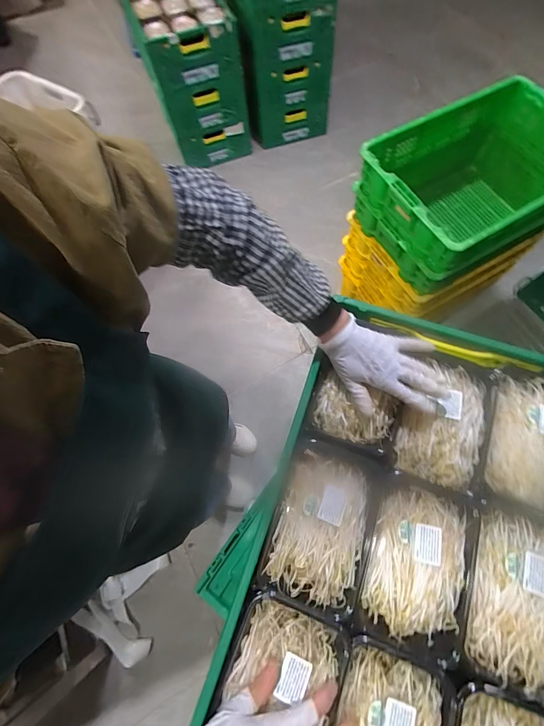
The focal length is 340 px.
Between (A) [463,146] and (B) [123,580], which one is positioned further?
(B) [123,580]

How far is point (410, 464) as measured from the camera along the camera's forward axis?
1.544ft

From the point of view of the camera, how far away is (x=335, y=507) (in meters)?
0.438

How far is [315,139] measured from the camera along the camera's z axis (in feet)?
6.624

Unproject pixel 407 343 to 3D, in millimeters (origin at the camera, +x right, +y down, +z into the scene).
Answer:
(202, -30, 484)

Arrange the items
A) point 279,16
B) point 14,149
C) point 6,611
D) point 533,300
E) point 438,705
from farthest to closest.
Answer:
point 279,16 → point 533,300 → point 438,705 → point 6,611 → point 14,149

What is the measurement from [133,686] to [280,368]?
1.205m

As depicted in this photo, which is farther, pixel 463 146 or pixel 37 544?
pixel 463 146

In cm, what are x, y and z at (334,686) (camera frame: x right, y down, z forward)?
(6.9, 33.7, 38.3)

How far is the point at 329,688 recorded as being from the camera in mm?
382

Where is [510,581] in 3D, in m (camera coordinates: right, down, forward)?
(0.283, 0.254, 0.403)

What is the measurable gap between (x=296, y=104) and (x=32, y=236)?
2158 millimetres

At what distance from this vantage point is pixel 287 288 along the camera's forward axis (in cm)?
42.1

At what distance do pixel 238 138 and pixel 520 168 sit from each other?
1.484 metres

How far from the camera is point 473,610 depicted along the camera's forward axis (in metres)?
0.408

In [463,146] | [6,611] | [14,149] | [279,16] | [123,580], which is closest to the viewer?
[14,149]

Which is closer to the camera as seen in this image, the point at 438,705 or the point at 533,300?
the point at 438,705

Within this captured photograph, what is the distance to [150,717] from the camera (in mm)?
1261

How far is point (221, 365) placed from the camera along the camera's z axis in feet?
5.171

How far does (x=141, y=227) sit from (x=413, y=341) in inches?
15.12

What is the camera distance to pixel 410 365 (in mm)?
462

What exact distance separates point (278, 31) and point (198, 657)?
266.0 cm

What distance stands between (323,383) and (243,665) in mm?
336
